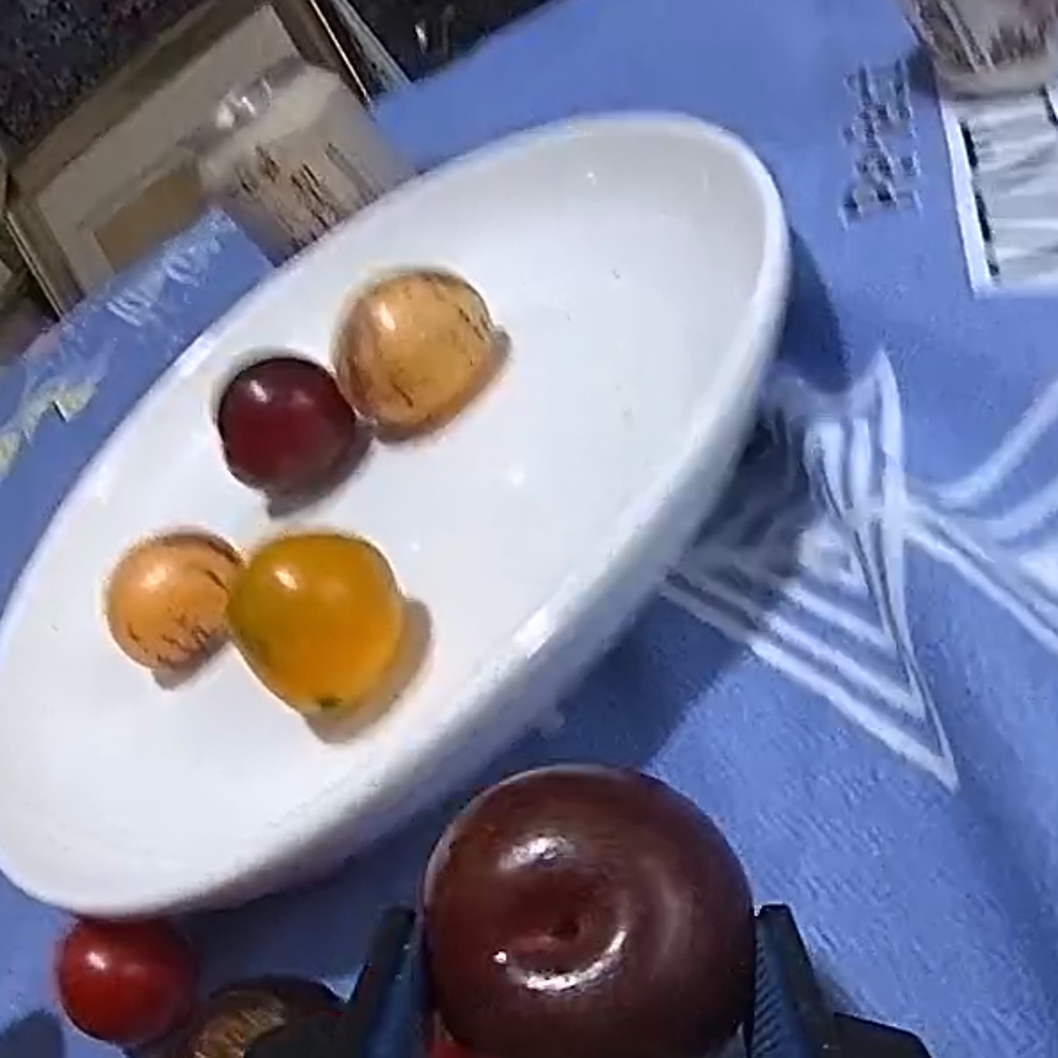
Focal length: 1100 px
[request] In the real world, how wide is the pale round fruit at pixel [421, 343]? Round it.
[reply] 0.04 m.
